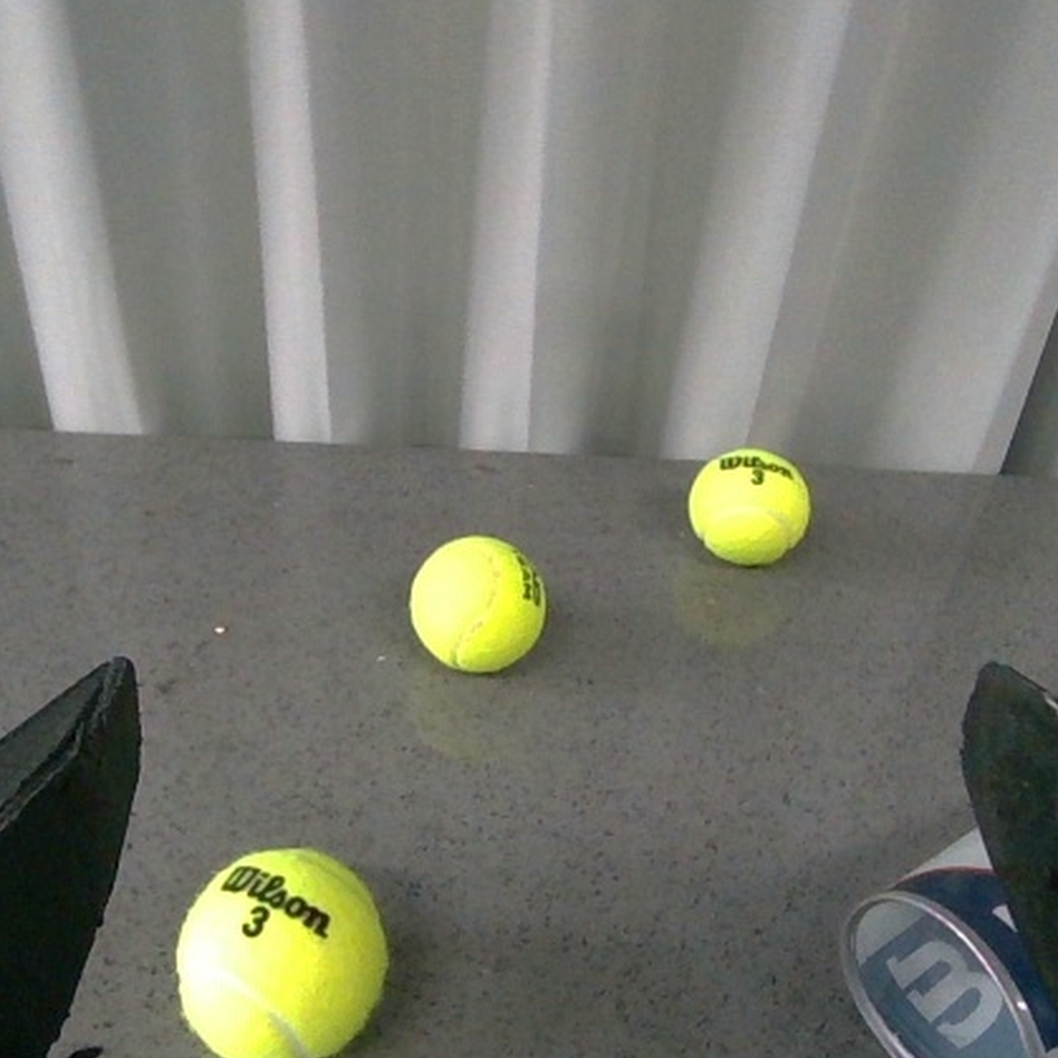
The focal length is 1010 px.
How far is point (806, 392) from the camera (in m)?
0.696
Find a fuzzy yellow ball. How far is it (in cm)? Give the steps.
Pixel: (478, 602)
Edges: (430, 556), (526, 653)
Size in pixels = sqrt((526 - 430)^2 + (653 - 556)^2) = 136 px
Real size: about 6.5 cm
Distance = focal length * real size / size in pixels = 1010 * 6.5 / 136 = 48.3 cm
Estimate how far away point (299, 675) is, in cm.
49.6
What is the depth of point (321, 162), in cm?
58.9
